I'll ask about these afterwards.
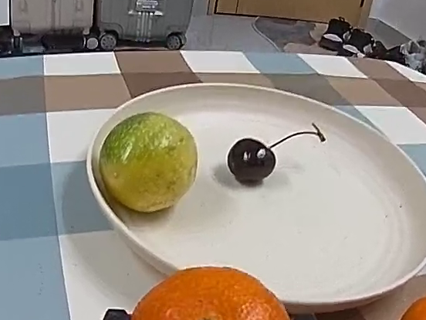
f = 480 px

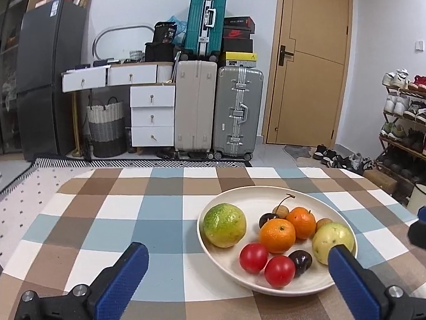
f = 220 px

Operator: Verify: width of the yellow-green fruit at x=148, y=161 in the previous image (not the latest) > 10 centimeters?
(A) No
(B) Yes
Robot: A
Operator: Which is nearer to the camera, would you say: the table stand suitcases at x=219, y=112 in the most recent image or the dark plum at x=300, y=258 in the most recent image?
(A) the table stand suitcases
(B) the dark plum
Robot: B
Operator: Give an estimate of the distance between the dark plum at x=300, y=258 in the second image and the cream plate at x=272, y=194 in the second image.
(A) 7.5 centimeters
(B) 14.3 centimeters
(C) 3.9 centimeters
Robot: B
